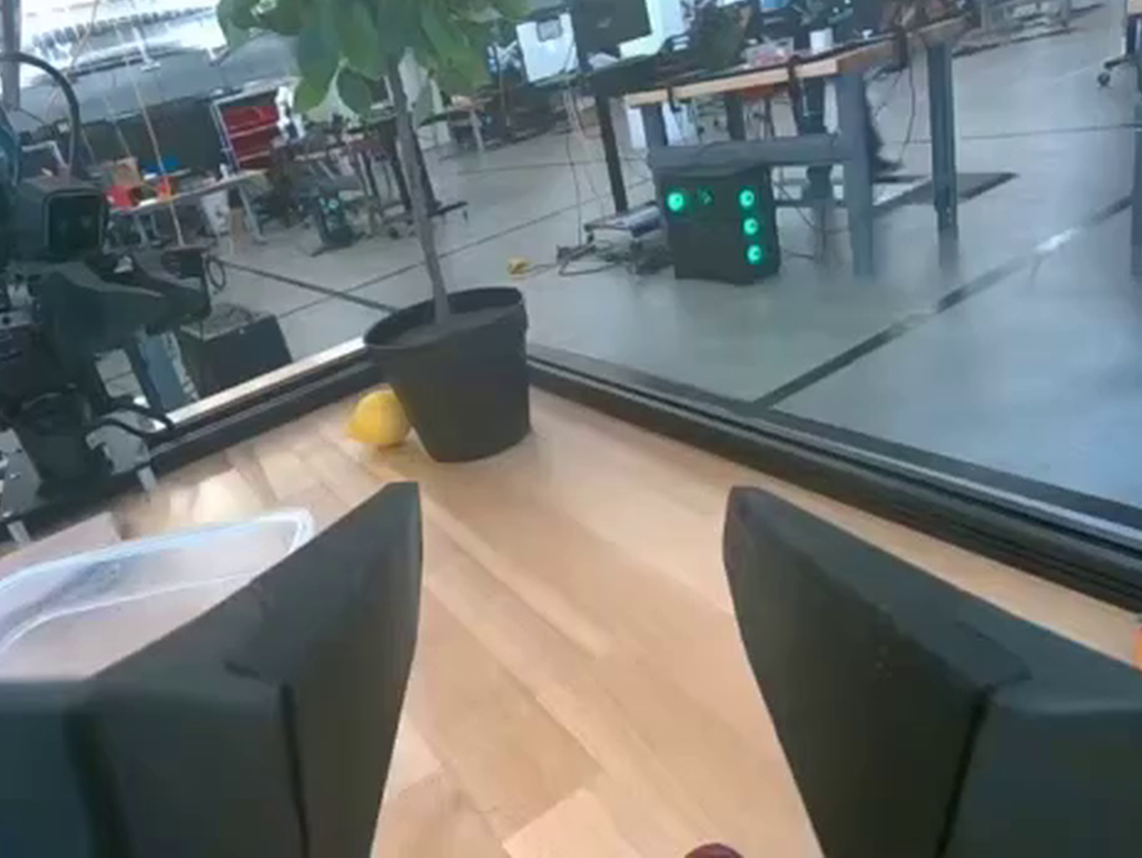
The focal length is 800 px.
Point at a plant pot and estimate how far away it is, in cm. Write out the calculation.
Pixel: (456, 367)
Edge pixels: (398, 396), (524, 358)
Size in the image = √((524 − 398)² + (396 − 358)²) = 132 px
Real size ≈ 9.1 cm
Depth = focal length × real size / size in the image = 800 × 9.1 / 132 = 55.2 cm
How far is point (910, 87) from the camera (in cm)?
372.4
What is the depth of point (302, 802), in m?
0.065
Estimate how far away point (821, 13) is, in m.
3.006
